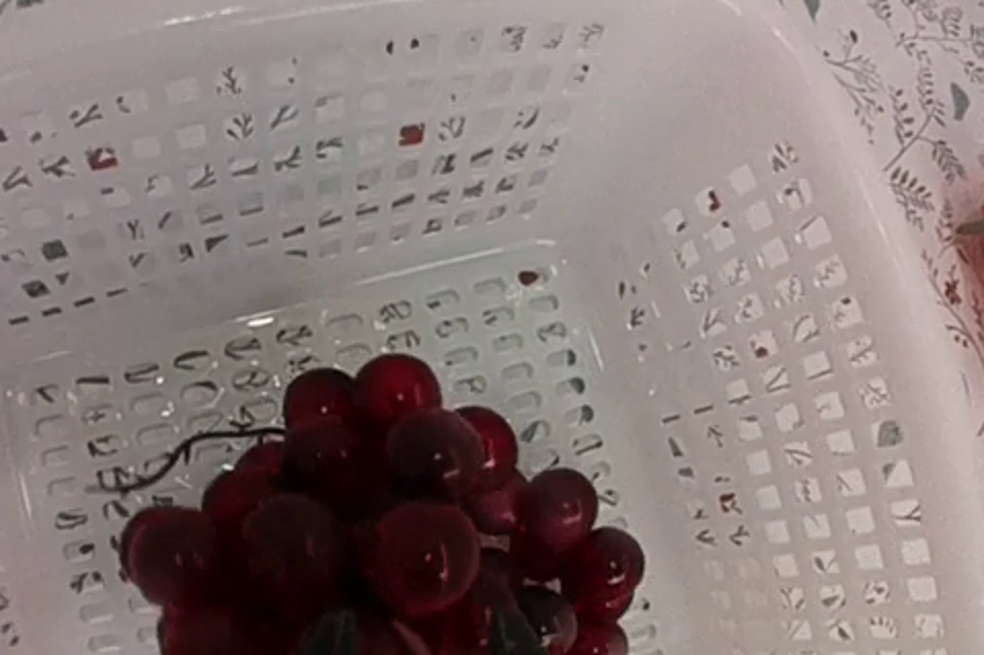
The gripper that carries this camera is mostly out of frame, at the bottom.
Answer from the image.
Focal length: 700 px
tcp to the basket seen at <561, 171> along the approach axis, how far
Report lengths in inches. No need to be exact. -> 5 in
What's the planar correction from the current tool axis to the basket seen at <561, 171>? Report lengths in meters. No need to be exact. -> right by 0.04 m, then up by 0.03 m
